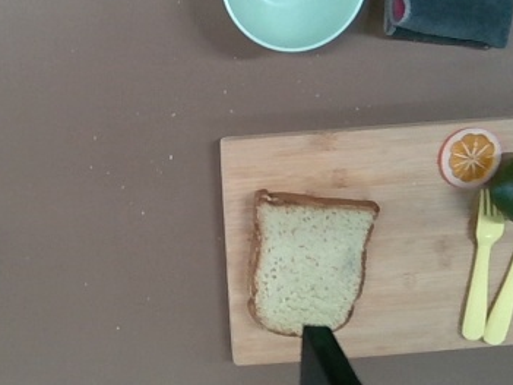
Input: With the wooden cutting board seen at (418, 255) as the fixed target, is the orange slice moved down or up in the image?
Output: down
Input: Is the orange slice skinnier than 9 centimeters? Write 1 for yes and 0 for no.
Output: 1
